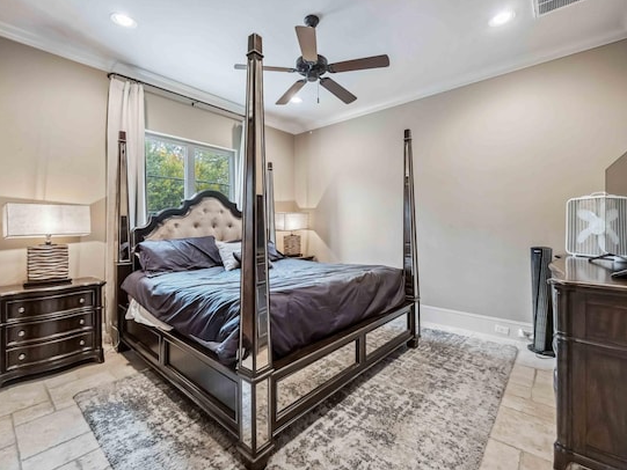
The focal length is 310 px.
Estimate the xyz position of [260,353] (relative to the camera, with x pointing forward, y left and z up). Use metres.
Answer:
(1.57, 0.27, -0.61)

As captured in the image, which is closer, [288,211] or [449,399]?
[449,399]

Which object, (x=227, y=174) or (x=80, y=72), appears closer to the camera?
(x=80, y=72)

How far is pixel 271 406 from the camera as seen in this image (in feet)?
5.43

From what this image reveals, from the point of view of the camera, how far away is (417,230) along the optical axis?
4.08 metres

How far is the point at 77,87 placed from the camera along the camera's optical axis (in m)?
3.07

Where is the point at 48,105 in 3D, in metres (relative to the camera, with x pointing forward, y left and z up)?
(2.90, 2.51, 1.22)

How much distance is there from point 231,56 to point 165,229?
2029 millimetres

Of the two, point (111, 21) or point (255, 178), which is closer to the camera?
point (255, 178)

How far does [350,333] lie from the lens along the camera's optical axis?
227 centimetres

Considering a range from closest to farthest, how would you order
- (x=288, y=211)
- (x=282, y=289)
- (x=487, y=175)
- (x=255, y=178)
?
(x=255, y=178)
(x=282, y=289)
(x=487, y=175)
(x=288, y=211)

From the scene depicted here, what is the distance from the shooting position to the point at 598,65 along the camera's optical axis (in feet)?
9.51

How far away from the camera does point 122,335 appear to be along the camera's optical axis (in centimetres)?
301

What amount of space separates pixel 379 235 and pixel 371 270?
5.44 ft

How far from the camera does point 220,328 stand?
1.80m

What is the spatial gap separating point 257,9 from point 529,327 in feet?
13.1

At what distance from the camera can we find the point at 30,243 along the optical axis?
2.81 m

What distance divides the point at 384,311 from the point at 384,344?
29cm

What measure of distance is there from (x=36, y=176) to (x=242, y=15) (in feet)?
7.78

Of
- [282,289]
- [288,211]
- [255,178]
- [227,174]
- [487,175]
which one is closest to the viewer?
[255,178]

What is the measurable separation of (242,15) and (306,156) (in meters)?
2.85

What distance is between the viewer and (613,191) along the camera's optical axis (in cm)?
226

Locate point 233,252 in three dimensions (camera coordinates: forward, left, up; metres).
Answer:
(3.46, 0.90, -0.20)
